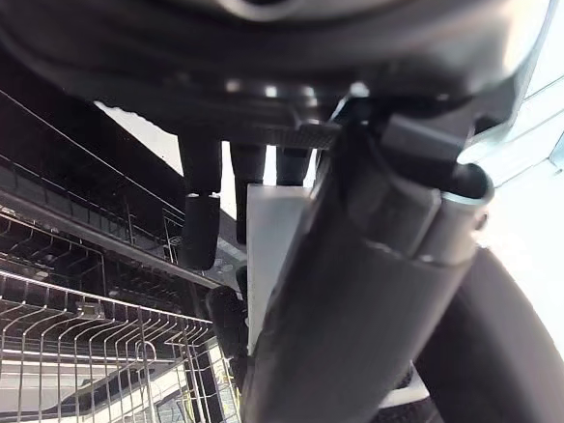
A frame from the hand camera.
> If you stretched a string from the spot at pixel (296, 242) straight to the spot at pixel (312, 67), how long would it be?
36mm
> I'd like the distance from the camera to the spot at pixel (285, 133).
70mm
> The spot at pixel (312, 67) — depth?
48mm
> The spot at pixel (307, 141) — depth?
72mm
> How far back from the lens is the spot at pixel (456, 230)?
51mm
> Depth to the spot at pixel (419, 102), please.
52mm
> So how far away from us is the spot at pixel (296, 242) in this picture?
67mm
